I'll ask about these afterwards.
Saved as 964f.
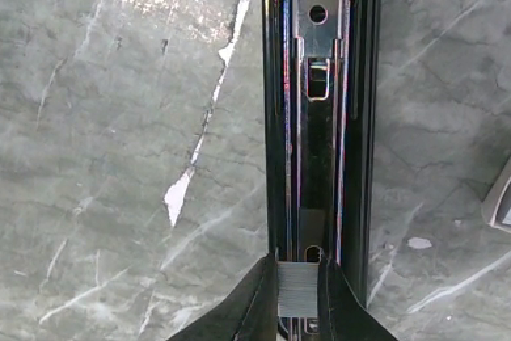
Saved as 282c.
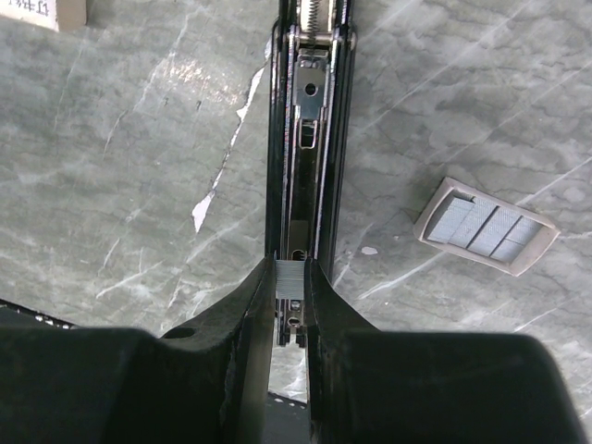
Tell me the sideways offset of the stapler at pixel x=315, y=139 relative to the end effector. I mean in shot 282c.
10 mm to the right.
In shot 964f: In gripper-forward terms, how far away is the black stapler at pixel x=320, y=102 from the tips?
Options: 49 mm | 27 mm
27 mm
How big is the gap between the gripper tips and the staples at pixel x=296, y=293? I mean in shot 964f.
7 mm.
